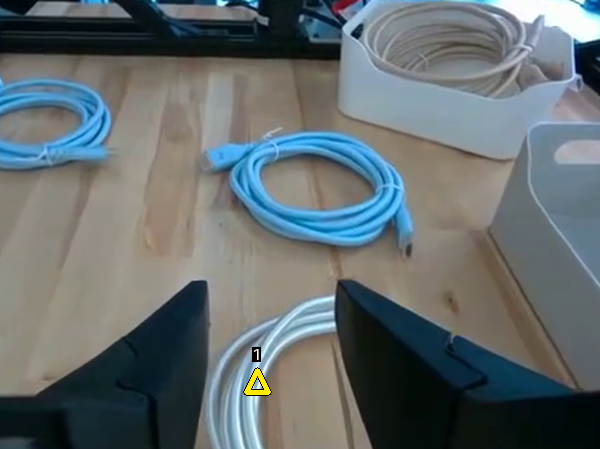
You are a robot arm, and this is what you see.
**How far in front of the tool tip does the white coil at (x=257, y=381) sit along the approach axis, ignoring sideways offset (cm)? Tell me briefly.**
Looks like 10.0 centimetres.

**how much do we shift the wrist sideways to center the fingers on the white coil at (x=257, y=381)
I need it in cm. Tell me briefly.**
It's 0.1 centimetres left.

